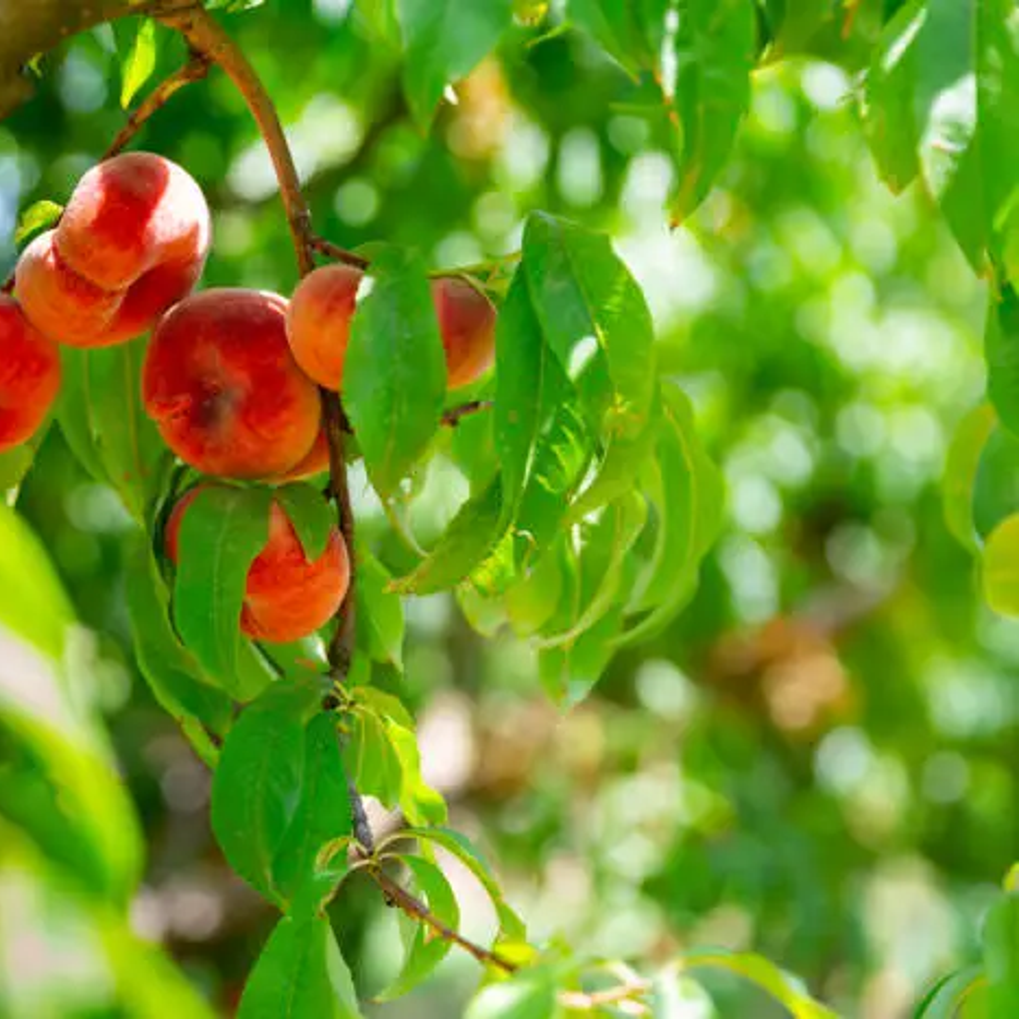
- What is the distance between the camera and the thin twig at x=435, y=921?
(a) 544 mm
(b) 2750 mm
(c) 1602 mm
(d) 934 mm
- d
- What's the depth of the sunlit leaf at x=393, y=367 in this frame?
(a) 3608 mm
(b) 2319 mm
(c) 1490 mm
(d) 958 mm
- d
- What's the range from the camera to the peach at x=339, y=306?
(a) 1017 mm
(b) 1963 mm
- a
